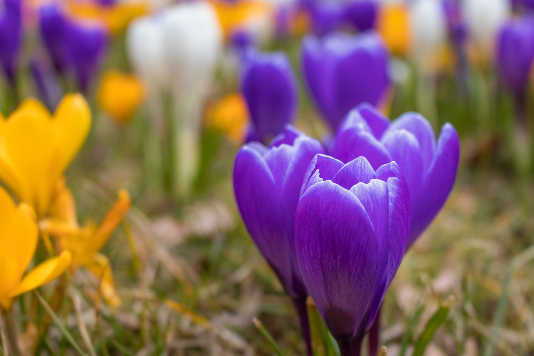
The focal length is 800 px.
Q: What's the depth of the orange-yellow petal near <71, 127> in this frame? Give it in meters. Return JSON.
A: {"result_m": 0.243}
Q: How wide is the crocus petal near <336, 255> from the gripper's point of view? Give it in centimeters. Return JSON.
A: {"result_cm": 1.8}
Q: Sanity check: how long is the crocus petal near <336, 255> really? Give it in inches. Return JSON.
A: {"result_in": 1.4}
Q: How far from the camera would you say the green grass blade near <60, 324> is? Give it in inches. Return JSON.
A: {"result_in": 8.7}
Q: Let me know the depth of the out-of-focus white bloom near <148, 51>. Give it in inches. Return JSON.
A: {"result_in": 15.6}
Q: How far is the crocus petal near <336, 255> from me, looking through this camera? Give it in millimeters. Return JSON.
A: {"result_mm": 186}
